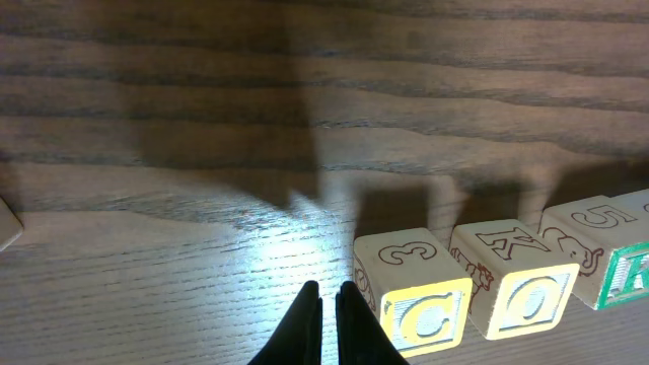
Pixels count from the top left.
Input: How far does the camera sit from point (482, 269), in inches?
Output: Roughly 4.4 in.
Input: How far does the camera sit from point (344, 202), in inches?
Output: Roughly 4.5 in.
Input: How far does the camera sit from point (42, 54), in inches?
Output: Roughly 3.2 in.
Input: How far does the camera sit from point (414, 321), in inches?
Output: Roughly 4.0 in.
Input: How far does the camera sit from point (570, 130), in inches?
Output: Roughly 4.9 in.
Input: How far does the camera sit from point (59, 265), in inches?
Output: Roughly 4.0 in.
